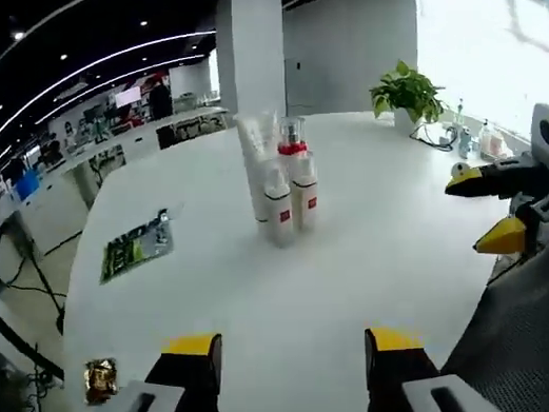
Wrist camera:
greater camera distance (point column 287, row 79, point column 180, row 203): Point column 287, row 79
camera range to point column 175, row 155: 82.0 centimetres
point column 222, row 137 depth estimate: 94.7 centimetres
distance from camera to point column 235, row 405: 13.8 centimetres
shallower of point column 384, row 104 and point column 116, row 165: Point column 384, row 104
